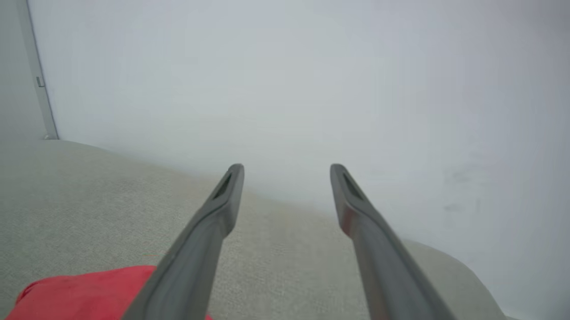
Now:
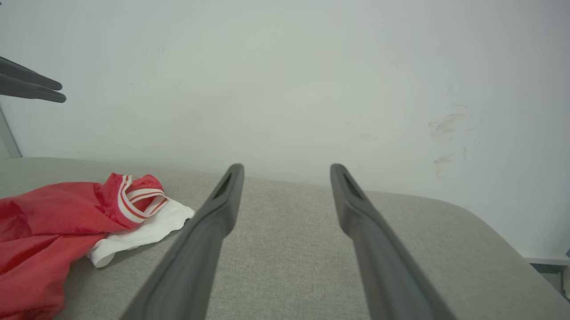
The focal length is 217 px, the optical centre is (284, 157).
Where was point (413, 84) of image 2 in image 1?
[432, 128]
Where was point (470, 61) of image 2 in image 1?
[496, 114]
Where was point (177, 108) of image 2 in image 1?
[200, 115]
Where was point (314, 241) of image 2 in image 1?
[300, 277]
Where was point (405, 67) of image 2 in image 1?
[427, 110]
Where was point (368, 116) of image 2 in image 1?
[381, 152]
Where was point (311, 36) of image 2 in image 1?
[336, 67]
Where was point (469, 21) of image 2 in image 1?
[501, 74]
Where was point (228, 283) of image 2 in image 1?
[210, 306]
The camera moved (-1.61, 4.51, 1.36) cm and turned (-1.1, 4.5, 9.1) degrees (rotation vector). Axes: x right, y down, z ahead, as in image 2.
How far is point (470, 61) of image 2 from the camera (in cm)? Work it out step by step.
Same point in image 1: (496, 114)
Lens distortion: too large to triangulate
Estimated depth: about 48.0 cm
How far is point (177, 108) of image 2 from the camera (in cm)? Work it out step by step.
Same point in image 1: (200, 115)
Lens distortion: small
With the camera's turn undone = (200, 115) rotated by (1.1, -4.5, -9.1) degrees = (173, 125)
Disparity in y = 125 - 108 = 17 px
Pixels from centre = 125 - 157 = -32 px
Depth = (focal length * move down - pixels from centre * move ahead) / disparity = (217 * 4.51 - (-32) * 1.36) / 17 = (978.67 - (-43.52)) / 17 = 1022.19 / 17 = 60.1 cm
